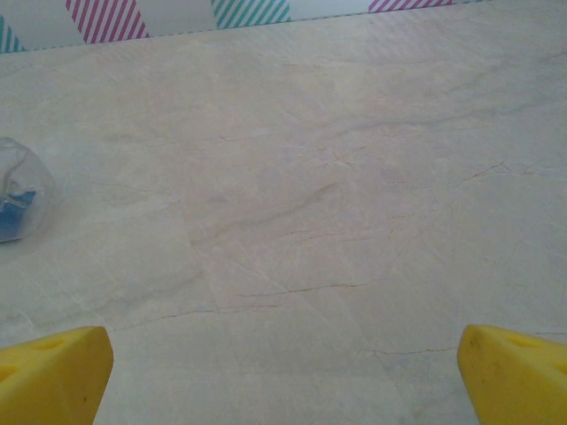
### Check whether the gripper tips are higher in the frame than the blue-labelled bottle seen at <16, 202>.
no

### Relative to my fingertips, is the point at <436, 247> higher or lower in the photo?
higher

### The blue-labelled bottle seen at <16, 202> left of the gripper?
yes

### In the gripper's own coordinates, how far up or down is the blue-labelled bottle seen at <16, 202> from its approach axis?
down: 2.2cm

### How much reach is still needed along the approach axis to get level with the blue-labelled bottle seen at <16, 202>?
14.0cm

